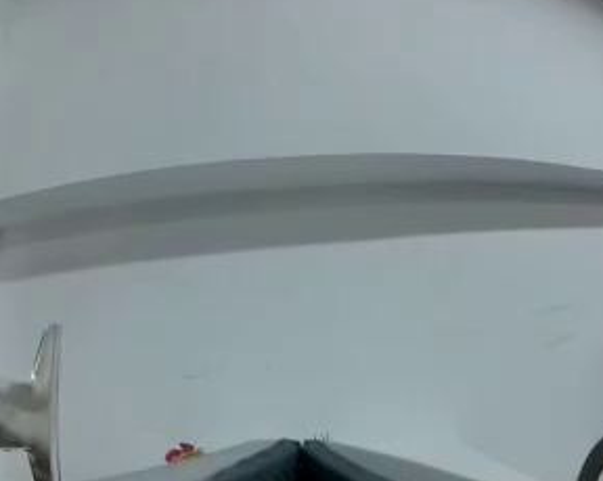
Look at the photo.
Prompt: Is point x=566, y=385 nearer to the camera than point x=80, y=172, or the other way round?
Response: Point x=80, y=172 is in front.

Prompt: Estimate how far from the lens point x=398, y=61 is.
Response: I'd say 816 millimetres.

Prompt: What depth would a depth sensor at the camera report for point x=361, y=122?
Response: Its depth is about 721 millimetres.

Prompt: Camera-to-point x=317, y=153 range?
Response: Roughly 680 millimetres from the viewpoint.

Prompt: Range to point x=120, y=337?
Response: Estimated at 669 millimetres.

